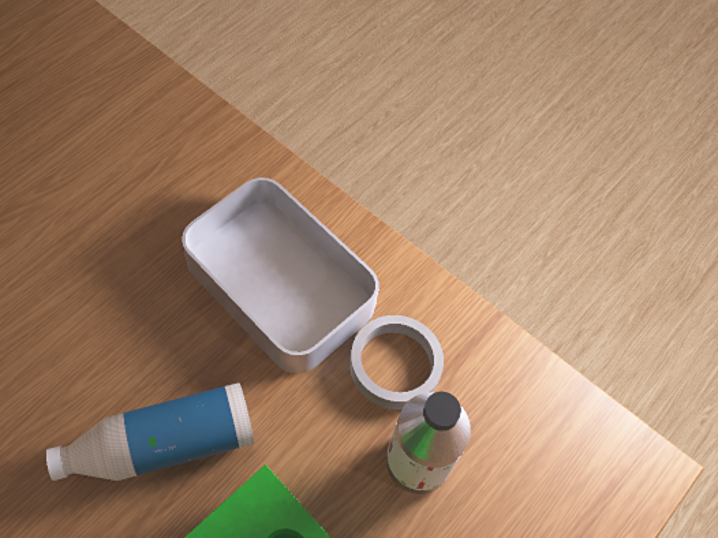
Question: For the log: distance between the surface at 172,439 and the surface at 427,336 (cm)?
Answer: 28.4

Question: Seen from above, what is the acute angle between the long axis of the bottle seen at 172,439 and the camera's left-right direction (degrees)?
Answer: 18

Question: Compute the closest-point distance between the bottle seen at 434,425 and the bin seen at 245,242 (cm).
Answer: 10.9

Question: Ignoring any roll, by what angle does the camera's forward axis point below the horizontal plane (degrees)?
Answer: 61

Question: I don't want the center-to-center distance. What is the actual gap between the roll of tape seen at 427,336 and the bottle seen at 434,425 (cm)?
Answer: 2.3

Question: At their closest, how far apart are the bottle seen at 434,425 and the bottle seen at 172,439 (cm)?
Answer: 13.0

